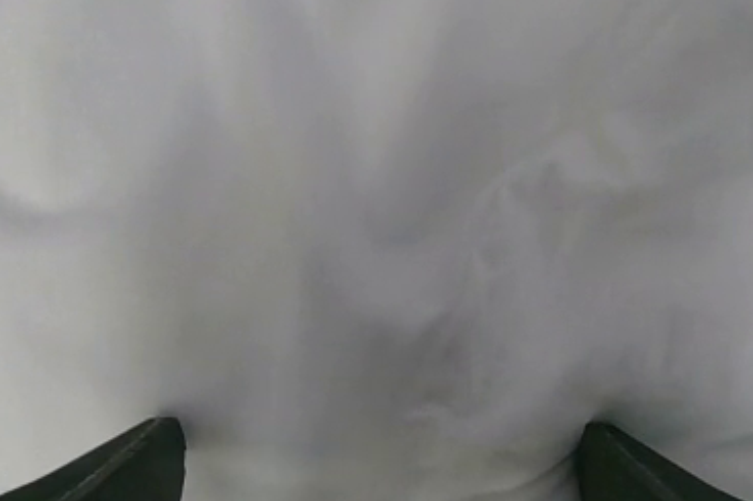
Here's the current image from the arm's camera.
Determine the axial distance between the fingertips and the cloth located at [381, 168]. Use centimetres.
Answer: 2.6 centimetres
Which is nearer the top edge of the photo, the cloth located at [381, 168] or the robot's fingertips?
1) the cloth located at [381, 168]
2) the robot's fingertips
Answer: 1)
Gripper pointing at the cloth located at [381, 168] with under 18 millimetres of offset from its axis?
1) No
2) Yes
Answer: 1)
